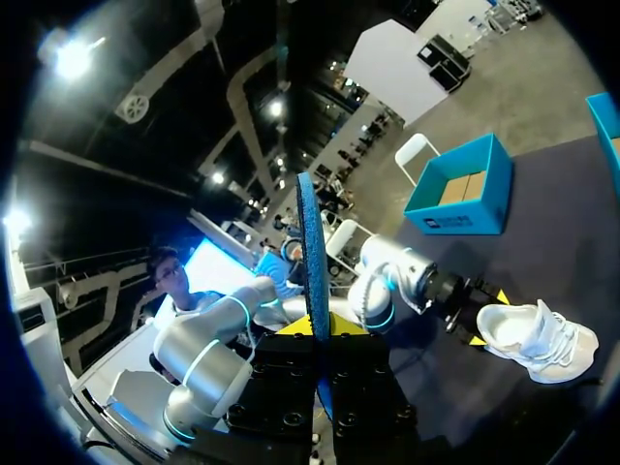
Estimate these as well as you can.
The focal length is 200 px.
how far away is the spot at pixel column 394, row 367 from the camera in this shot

~0.48 m

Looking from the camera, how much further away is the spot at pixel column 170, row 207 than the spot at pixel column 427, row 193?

~3.81 m

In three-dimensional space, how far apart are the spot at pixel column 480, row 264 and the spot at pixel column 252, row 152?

~7.13 m

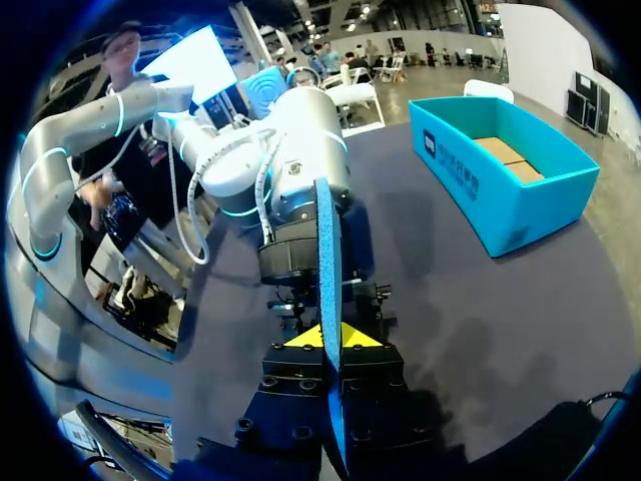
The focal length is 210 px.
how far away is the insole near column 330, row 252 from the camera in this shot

~0.10 m

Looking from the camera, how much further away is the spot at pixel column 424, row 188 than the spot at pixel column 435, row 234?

~0.07 m

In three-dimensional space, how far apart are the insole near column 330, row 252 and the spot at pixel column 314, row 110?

~0.22 m

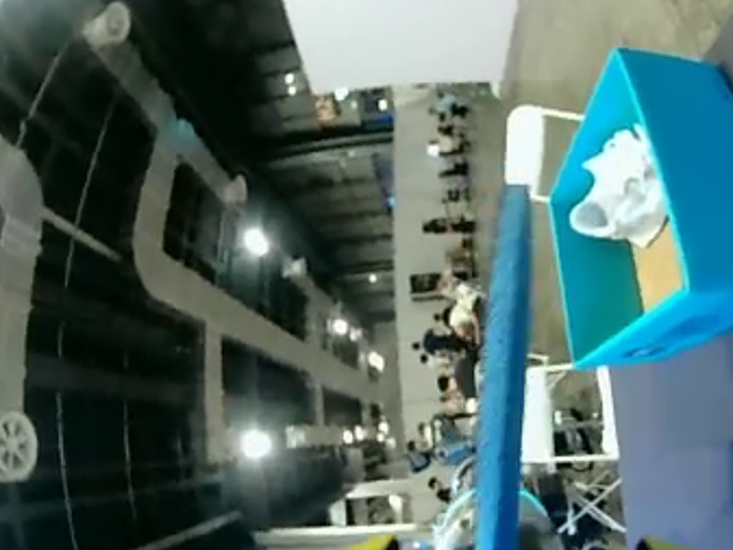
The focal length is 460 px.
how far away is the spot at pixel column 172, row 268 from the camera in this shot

~5.77 m

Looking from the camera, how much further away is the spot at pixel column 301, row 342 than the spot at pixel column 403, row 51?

~2.09 m

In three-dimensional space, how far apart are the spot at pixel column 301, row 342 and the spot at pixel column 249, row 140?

~3.61 m

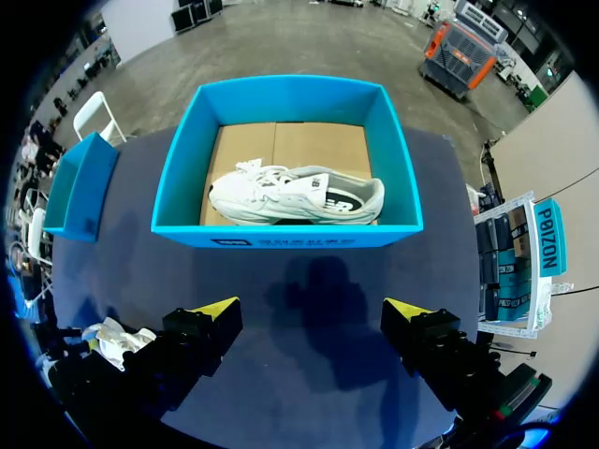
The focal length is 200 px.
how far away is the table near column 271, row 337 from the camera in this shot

~0.32 m

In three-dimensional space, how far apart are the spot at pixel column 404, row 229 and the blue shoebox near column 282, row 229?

~0.15 m

